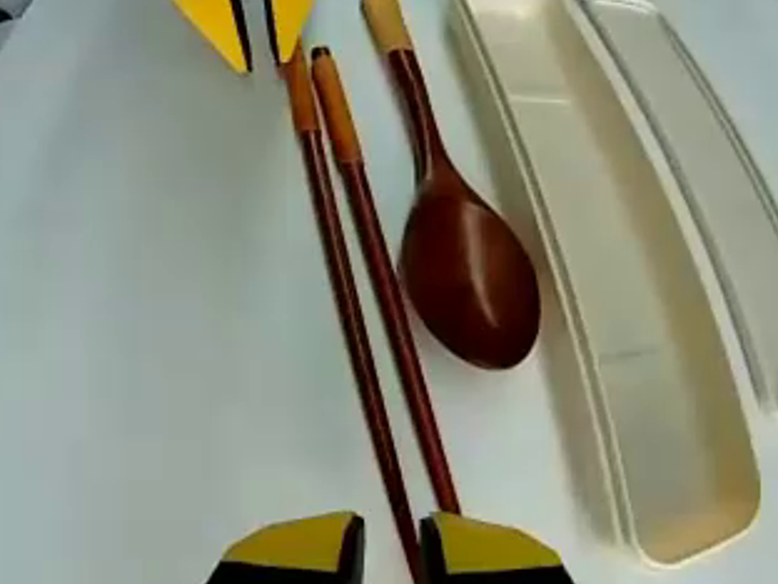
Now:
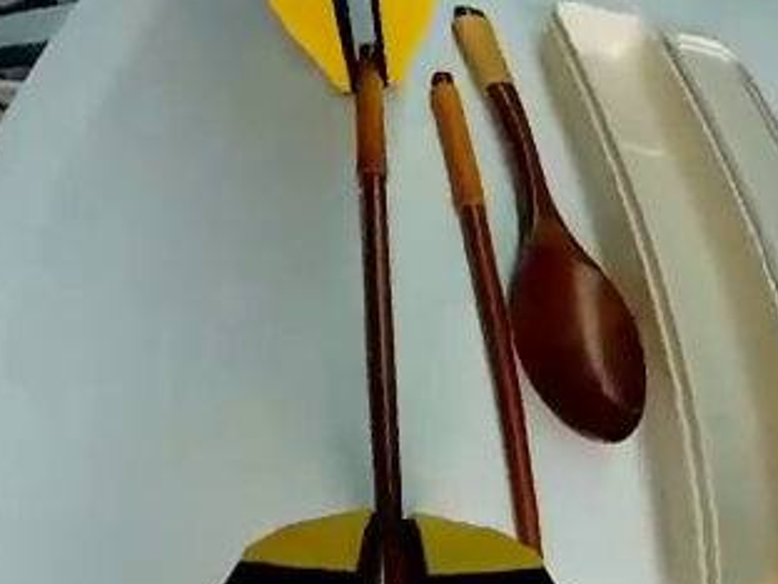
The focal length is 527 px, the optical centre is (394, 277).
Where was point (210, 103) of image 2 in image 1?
[136, 95]
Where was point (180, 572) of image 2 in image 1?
[114, 507]
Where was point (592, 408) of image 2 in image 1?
[482, 339]
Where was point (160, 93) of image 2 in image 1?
[94, 91]
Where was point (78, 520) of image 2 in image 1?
[29, 467]
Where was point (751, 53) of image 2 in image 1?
[677, 7]
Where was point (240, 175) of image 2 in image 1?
[161, 155]
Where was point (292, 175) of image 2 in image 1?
[206, 151]
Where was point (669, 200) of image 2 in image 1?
[573, 145]
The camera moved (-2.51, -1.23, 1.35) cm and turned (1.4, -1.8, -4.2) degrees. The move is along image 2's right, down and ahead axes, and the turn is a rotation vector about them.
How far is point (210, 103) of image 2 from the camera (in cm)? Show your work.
Same point in image 1: (136, 95)
Lens distortion: too large to triangulate
Depth by eye ≈ 17.4 cm
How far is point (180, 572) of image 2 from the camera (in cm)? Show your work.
Same point in image 1: (114, 507)
Lens distortion: too large to triangulate
Depth by eye ≈ 10.7 cm
